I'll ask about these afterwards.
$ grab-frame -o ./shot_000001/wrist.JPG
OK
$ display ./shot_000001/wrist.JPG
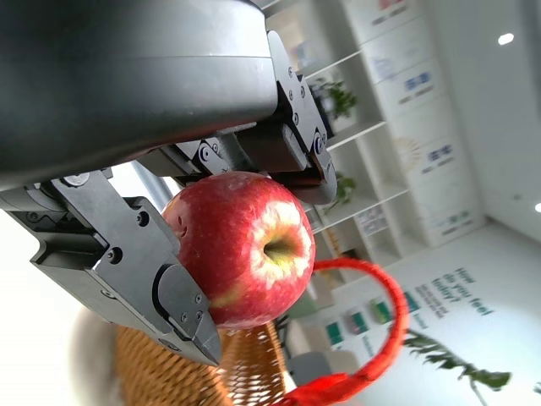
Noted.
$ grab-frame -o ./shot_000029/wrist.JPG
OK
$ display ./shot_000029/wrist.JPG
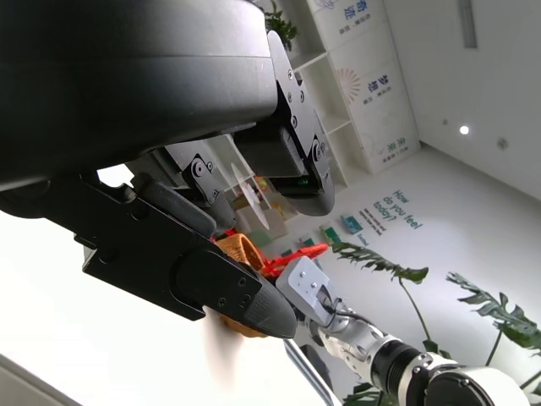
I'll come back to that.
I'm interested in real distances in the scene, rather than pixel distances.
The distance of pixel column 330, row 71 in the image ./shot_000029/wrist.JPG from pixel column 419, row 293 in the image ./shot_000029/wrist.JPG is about 8 feet.
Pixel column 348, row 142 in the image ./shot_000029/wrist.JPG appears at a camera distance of 14 feet.
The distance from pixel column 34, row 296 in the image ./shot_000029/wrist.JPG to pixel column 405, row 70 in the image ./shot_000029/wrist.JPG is 13 feet.
